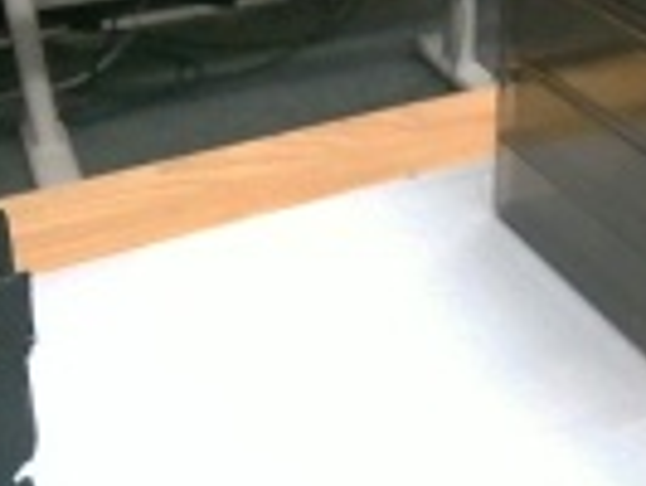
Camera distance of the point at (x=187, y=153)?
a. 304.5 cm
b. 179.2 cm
b
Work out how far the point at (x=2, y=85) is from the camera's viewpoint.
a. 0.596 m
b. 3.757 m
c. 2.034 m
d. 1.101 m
c
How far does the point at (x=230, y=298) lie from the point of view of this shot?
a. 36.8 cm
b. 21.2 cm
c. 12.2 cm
a
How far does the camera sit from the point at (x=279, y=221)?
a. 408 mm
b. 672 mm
a
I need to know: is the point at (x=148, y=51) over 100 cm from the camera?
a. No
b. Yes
b
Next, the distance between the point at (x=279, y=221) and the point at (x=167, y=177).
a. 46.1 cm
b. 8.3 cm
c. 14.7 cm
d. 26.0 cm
b
